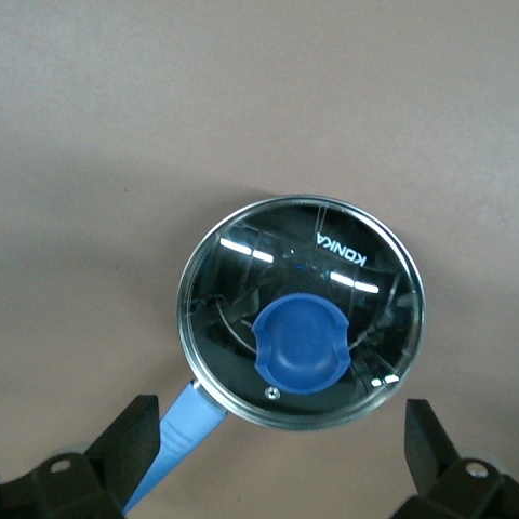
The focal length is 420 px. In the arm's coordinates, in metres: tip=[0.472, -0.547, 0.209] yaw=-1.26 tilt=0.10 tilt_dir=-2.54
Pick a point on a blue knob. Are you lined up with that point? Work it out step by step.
Blue knob: pixel (300, 330)
Going straight down, the gripper lands at: (287, 343)
Error right in the picture: about 0.007 m
Error up in the picture: about 0.008 m
Picture right, in the arm's axes = (cos(yaw), sin(yaw)) = (cos(-1.26), sin(-1.26)) = (0.306, -0.952)
Picture up, in the arm's axes = (-sin(yaw), cos(yaw)) = (0.952, 0.306)
Move = error right * picture right + error up * picture up = 0.007 * (0.306, -0.952) + 0.008 * (0.952, 0.306) = (0.010, -0.004) m
Goal = tip + move = (0.472, -0.547) + (0.010, -0.004) = (0.482, -0.551) m
Length of the move = sqrt(0.010^2 + (-0.004)^2) = 0.011 m
Lined up (within 0.02 m)? 0.011 < 0.02, so yes
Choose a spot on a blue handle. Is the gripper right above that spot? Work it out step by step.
Blue handle: pixel (191, 416)
Going straight down, the gripper lands at: (287, 343)
Error right in the picture: about -0.073 m
Error up in the picture: about -0.074 m
Picture right, in the arm's axes = (cos(yaw), sin(yaw)) = (cos(-1.26), sin(-1.26)) = (0.306, -0.952)
Picture up, in the arm's axes = (-sin(yaw), cos(yaw)) = (0.952, 0.306)
Move = error right * picture right + error up * picture up = -0.073 * (0.306, -0.952) + (-0.074) * (0.952, 0.306) = (-0.093, 0.047) m
Goal = tip + move = (0.472, -0.547) + (-0.093, 0.047) = (0.379, -0.500) m
Length of the move = sqrt((-0.093)^2 + 0.047^2) = 0.104 m
Lined up (within 0.02 m)? 0.104 >= 0.02, so no
